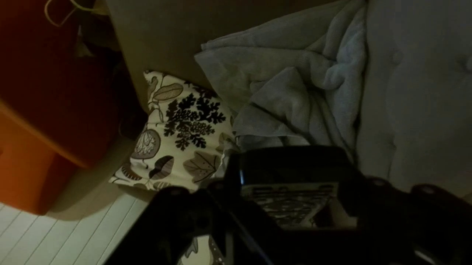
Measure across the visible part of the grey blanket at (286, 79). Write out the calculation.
Real span ~ 34.9 cm
Edge pixels: (208, 79), (362, 79)
Span in the image = 362 - 208 = 154 px
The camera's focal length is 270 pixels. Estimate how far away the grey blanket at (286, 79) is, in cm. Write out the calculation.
Depth = focal length * real span / span in the image = 270 * 34.9 / 154 = 61.2 cm
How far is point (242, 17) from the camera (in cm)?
55.1
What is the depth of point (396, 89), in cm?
41.3
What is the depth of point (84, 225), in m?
1.219
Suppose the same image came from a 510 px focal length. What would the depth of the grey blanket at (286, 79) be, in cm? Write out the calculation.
Depth = focal length * real span / span in the image = 510 * 34.9 / 154 = 115.6 cm
